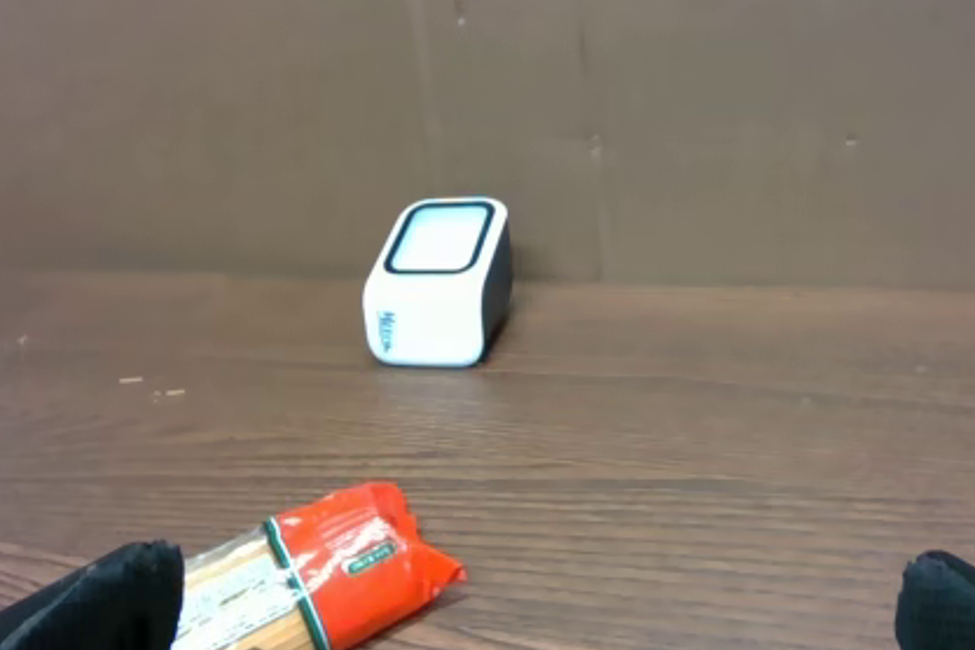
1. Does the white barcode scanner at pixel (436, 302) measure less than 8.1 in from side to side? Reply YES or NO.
YES
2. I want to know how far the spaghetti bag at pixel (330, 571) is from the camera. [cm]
approx. 32.0 cm
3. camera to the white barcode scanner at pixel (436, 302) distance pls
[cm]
approx. 52.7 cm
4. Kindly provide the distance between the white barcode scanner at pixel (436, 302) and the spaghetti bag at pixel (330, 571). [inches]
approx. 9.3 in
